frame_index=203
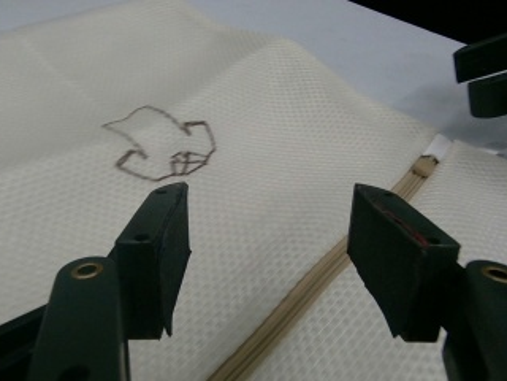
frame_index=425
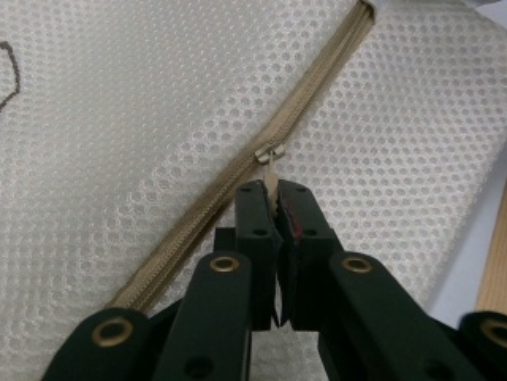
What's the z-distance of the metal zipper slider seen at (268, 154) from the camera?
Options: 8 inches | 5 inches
5 inches
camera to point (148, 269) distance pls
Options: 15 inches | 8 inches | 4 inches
4 inches
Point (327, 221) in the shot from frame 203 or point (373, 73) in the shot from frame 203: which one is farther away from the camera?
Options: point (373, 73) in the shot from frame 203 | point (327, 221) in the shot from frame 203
point (373, 73) in the shot from frame 203
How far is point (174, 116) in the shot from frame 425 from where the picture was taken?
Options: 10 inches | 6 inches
6 inches
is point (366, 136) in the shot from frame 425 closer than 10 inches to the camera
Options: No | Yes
Yes
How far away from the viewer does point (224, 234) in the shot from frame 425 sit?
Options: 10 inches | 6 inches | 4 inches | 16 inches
4 inches
